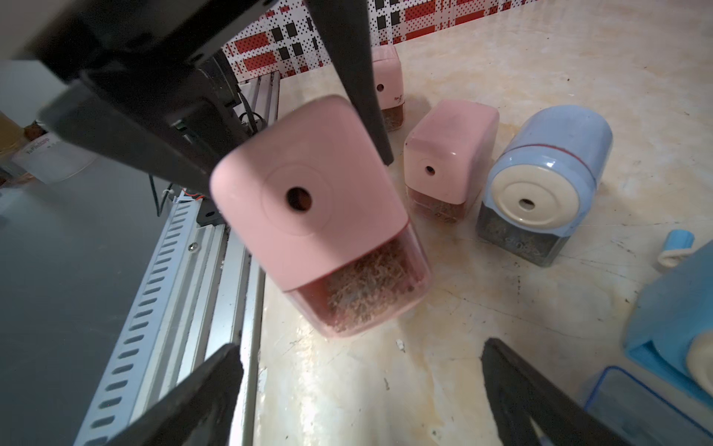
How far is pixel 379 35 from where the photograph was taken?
0.55 meters

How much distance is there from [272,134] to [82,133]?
0.06 m

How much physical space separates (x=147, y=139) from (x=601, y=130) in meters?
0.23

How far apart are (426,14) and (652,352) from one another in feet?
2.08

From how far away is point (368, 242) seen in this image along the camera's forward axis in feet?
0.28

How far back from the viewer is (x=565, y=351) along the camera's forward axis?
0.16 metres

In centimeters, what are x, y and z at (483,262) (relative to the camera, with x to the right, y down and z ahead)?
(10.2, 3.3, 20.5)

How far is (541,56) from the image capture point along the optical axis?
15.12 inches

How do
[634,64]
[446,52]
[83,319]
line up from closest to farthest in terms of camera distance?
[83,319]
[634,64]
[446,52]

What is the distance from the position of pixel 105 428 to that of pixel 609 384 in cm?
34.1

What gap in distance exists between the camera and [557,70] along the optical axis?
13.84 inches

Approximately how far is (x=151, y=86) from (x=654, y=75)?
50.3 centimetres

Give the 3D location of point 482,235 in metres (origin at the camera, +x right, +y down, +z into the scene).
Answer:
(0.104, 0.013, 0.209)

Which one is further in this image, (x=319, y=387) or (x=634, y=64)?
(x=634, y=64)

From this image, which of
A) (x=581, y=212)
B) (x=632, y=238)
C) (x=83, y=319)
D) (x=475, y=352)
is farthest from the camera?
(x=83, y=319)

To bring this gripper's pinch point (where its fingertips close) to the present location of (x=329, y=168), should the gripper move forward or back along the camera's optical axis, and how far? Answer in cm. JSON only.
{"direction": "back", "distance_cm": 2.0}

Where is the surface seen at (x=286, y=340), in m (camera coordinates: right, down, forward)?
(-0.058, 0.090, 0.198)

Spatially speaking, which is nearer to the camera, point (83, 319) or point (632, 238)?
point (632, 238)

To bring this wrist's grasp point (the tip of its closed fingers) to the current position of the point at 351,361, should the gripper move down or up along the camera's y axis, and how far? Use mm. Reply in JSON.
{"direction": "down", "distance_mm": 45}

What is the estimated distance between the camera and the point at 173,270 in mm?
265

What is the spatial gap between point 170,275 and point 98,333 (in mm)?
73

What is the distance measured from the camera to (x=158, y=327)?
0.744ft

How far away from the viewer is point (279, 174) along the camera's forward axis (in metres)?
0.07

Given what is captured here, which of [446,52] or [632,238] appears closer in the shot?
[632,238]

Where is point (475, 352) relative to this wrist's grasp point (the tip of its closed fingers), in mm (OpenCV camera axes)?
(78, 33, 73)

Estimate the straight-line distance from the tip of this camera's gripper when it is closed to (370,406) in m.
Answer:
0.09

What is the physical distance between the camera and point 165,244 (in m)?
0.29
